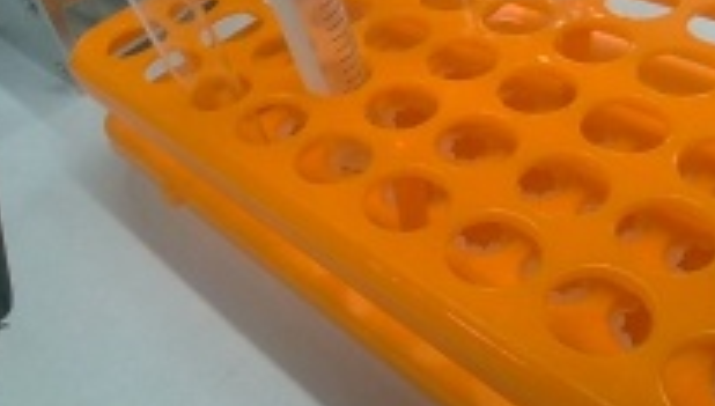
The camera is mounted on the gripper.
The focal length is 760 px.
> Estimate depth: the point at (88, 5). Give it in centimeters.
27.8
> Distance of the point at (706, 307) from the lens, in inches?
5.1
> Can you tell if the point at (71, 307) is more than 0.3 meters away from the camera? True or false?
False
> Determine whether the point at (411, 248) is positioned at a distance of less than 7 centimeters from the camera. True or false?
False
